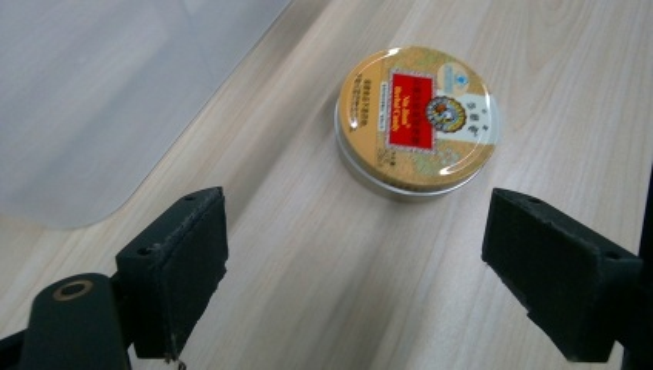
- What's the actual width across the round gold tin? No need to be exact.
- Maybe 7 cm.
